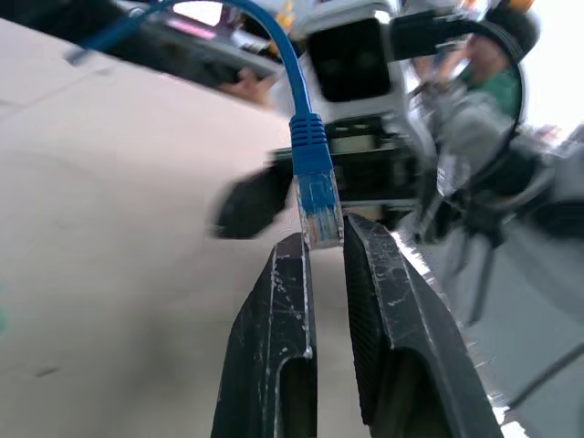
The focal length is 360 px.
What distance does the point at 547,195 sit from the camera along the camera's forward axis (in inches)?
10.56

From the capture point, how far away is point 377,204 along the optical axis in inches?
7.27

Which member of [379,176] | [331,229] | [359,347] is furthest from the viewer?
[379,176]

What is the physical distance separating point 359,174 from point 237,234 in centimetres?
7.0

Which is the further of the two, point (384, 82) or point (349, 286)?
point (384, 82)

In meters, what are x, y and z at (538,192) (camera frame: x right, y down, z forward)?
(0.190, -0.022, 0.274)

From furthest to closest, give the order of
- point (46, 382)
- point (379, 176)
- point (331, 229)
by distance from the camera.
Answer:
point (379, 176) → point (46, 382) → point (331, 229)

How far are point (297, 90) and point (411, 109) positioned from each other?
75 millimetres

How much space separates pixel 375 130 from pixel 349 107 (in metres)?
0.018

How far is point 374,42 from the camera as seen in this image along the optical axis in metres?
0.164

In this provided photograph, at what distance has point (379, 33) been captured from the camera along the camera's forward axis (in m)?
0.161

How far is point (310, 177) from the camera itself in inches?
4.46

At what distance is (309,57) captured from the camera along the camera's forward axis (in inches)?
6.94

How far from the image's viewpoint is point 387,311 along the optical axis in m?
0.061

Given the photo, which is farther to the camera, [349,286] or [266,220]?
[266,220]

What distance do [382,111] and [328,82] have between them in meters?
0.030

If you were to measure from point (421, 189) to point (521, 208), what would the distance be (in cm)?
15.4

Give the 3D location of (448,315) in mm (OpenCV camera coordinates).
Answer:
(28, 17, 65)

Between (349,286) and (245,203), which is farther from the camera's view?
(245,203)

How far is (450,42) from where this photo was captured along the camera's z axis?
0.540ft

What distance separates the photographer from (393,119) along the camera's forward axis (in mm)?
176

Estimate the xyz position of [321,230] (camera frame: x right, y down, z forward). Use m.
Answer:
(0.008, 0.003, 0.103)
